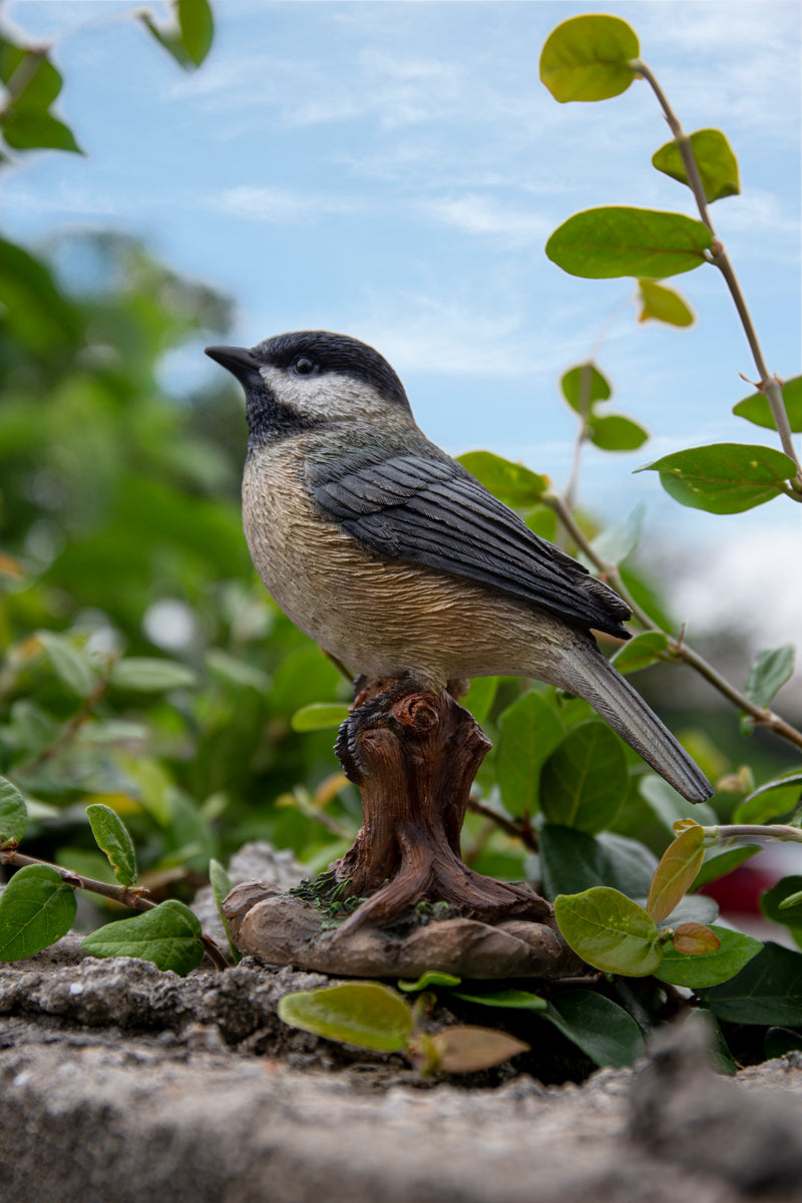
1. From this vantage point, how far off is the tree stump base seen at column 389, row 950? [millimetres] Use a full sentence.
The estimated depth of the tree stump base seen at column 389, row 950 from the camera is 249 millimetres.
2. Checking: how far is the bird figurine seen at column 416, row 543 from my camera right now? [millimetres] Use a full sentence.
The camera is separated from the bird figurine seen at column 416, row 543 by 278 millimetres.
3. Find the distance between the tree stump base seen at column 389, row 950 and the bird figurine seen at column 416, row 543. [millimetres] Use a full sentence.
distance from the tree stump base seen at column 389, row 950 to the bird figurine seen at column 416, row 543 is roughly 77 millimetres
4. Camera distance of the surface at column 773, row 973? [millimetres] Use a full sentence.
The surface at column 773, row 973 appears at a camera distance of 281 millimetres.
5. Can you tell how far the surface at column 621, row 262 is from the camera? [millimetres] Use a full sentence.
The camera is separated from the surface at column 621, row 262 by 274 millimetres.
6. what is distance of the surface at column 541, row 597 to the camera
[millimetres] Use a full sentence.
The surface at column 541, row 597 sits 274 millimetres from the camera.
